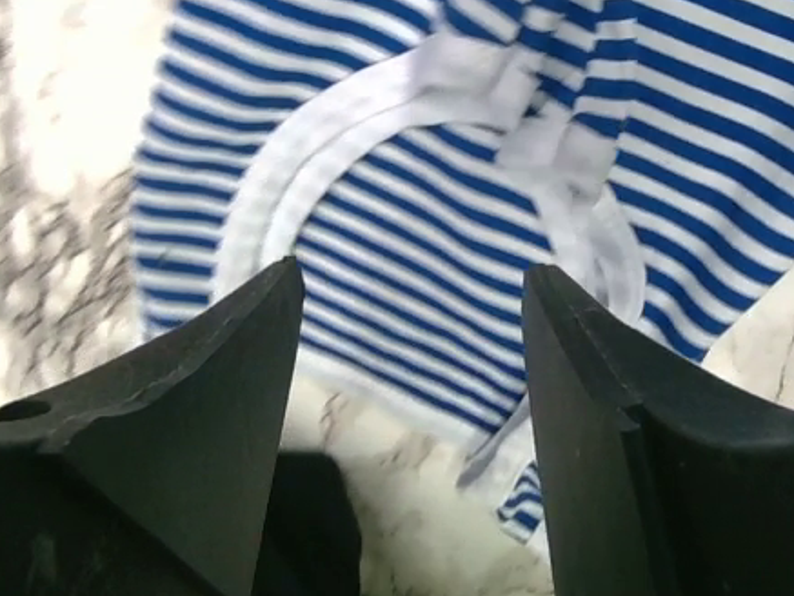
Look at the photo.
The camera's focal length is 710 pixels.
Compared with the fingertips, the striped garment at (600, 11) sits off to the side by 4.7 centimetres right.
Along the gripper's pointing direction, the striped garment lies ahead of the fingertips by 7.4 centimetres.
